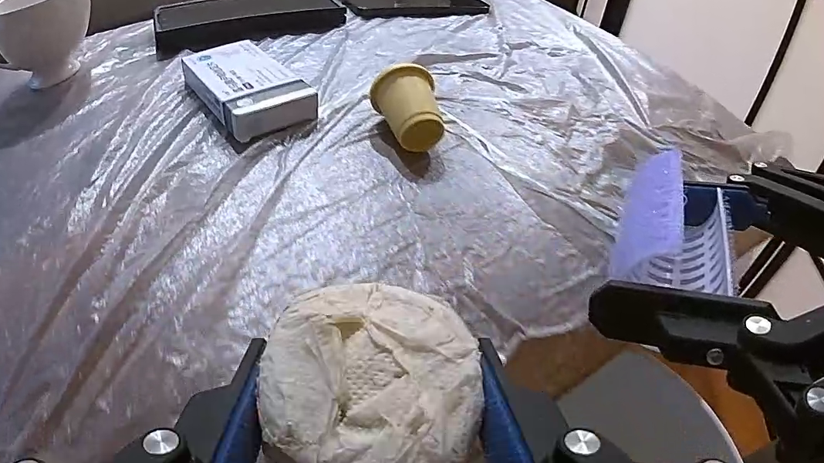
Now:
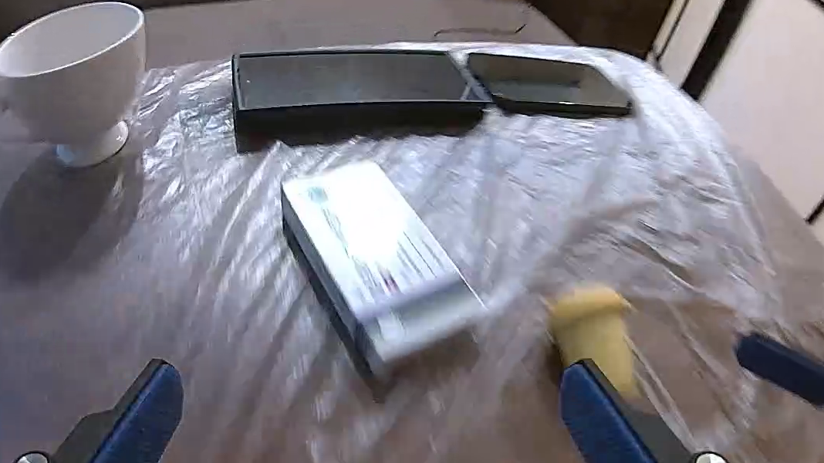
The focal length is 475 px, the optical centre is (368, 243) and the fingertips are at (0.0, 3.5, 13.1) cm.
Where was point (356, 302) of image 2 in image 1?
[223, 96]
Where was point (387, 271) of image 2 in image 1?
[247, 82]
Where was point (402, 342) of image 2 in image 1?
[252, 108]
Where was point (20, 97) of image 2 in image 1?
[4, 32]
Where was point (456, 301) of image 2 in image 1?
[294, 89]
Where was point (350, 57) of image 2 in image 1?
out of view
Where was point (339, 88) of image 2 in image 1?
[231, 13]
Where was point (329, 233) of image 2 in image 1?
[210, 72]
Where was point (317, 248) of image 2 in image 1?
[201, 79]
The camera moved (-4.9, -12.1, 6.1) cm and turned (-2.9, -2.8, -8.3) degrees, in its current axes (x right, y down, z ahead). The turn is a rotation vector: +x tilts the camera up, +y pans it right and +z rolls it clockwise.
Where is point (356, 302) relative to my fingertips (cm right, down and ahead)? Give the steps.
Match in image 1: (223, 96)
Lens distortion: small
Without the rotation = (223, 96) rotated by (2.9, 2.8, 8.3) degrees = (270, 53)
Parallax in y = 53 − 302 = -249 px
Pixels from centre = 53 − 243 = -190 px
Depth = (focal length × move down − pixels from centre × move ahead) ÷ parallax = (475 × (-12.1) − (-190) × 6.1) ÷ (-249) = (-5747.5 − (-1159)) ÷ (-249) = -4588.5 ÷ (-249) = 18.4 cm
Right of the camera = (x − centre x) × depth ÷ focal length = (356 − 368) × 18.4 ÷ 475 = -0.5 cm
Down from the camera = (y − centre y) × depth ÷ focal length = (302 − 243) × 18.4 ÷ 475 = 2.3 cm
Offset = (right, down, depth) − fingertips = (-0.5, 2.3, 18.4) − (0.0, 3.5, 13.1) = (-0.5, -1.2, 5.3) cm
Between the fingers? no
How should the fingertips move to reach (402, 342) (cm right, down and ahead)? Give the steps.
Match in image 1: (252, 108)
Lens distortion: small
Without the rotation = (252, 108) rotated by (2.9, 2.8, 8.3) degrees = (297, 69)
Parallax in y = 69 − 342 = -273 px
Pixels from centre = 69 − 243 = -174 px
Depth = (focal length × move down − pixels from centre × move ahead) ÷ parallax = (475 × (-12.1) − (-174) × 6.1) ÷ (-273) = (-5747.5 − (-1061.4)) ÷ (-273) = -4686.1 ÷ (-273) = 17.2 cm
Right of the camera = (x − centre x) × depth ÷ focal length = (402 − 368) × 17.2 ÷ 475 = 1.2 cm
Down from the camera = (y − centre y) × depth ÷ focal length = (342 − 243) × 17.2 ÷ 475 = 3.6 cm
Offset = (right, down, depth) − fingertips = (1.2, 3.6, 17.2) − (0.0, 3.5, 13.1) = (1.2, 0.1, 4.1) cm
Between the fingers? no
